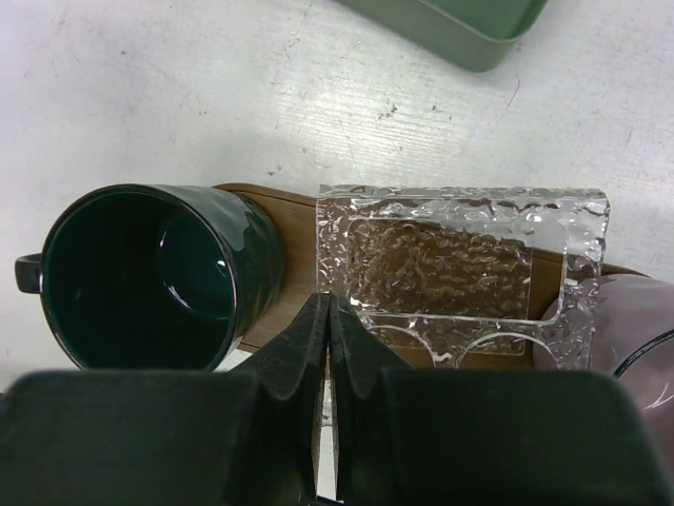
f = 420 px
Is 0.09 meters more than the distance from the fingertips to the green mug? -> no
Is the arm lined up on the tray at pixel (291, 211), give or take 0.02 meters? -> no
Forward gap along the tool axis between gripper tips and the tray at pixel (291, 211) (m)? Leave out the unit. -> 0.090
